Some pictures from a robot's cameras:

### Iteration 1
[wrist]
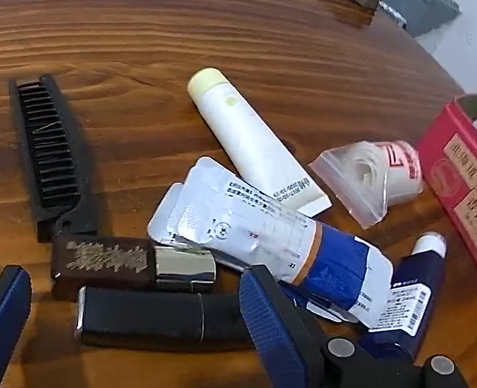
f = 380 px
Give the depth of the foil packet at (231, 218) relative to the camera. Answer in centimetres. 14.2

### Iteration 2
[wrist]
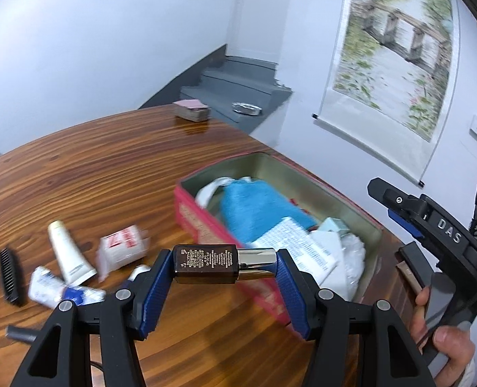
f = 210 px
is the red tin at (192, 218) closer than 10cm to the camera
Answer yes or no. no
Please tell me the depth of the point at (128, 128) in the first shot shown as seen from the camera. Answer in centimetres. 18.9
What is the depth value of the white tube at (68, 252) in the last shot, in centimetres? 17.4
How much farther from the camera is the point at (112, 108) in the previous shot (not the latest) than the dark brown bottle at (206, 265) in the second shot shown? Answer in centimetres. 9.1
